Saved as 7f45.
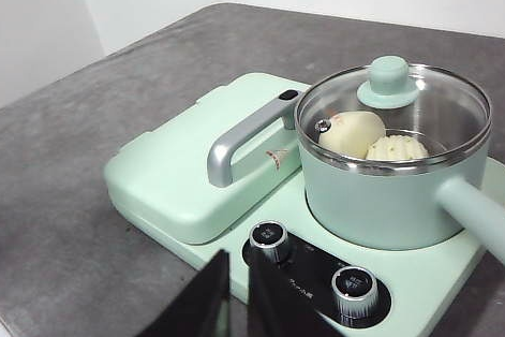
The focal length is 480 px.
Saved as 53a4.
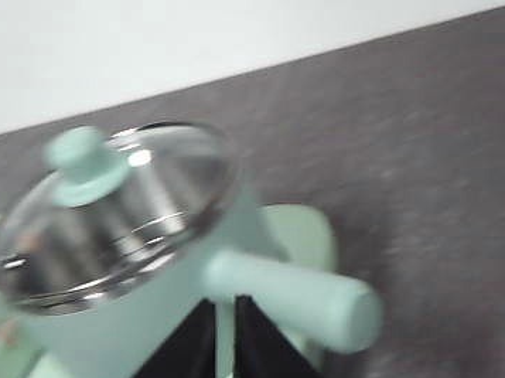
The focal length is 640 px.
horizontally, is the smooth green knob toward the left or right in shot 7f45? right
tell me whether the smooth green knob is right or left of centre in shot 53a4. left
